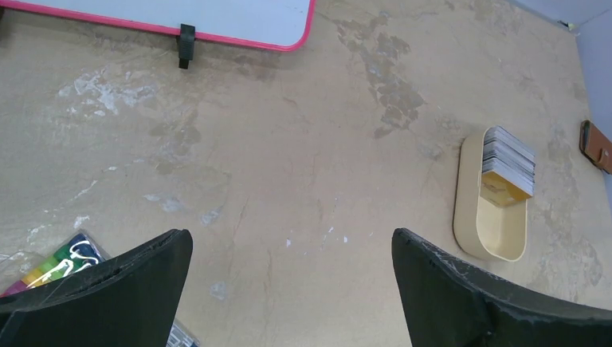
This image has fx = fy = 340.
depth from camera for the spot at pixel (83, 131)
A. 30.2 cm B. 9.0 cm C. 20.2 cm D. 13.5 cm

A.

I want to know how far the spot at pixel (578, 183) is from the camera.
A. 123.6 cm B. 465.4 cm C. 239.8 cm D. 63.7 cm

D.

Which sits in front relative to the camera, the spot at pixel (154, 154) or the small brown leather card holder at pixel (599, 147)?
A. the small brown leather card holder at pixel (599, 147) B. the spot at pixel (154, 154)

B.

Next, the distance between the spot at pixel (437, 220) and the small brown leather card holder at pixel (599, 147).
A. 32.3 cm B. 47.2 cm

B.

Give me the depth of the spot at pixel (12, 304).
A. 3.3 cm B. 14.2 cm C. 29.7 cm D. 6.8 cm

D.

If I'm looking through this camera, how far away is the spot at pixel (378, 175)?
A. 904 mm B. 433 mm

B.

